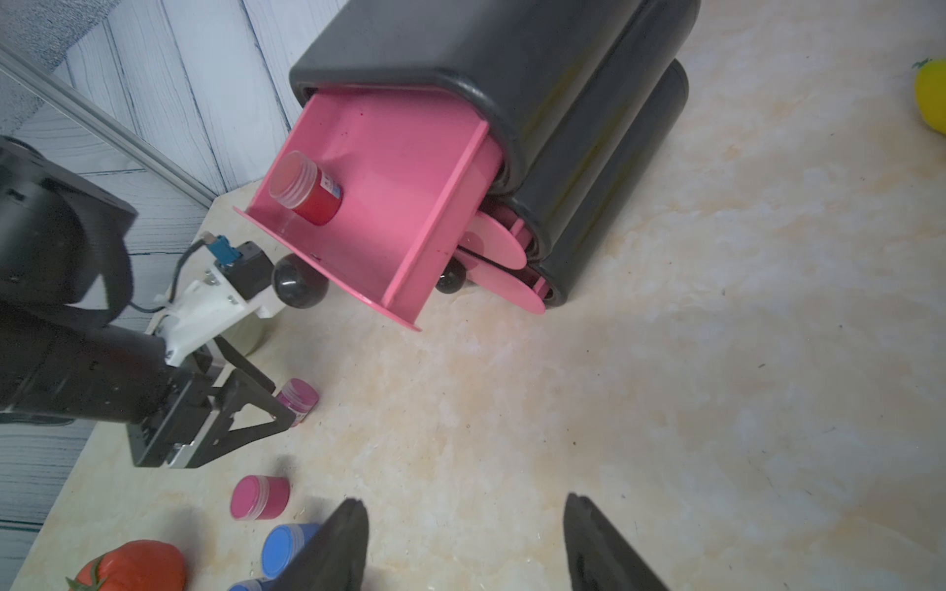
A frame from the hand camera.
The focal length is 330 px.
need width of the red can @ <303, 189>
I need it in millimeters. 30 millimeters
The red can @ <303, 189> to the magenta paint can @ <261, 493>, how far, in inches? 9.3 inches
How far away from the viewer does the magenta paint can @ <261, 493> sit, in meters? 0.278 meters
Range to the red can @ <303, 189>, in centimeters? 20.7 centimeters
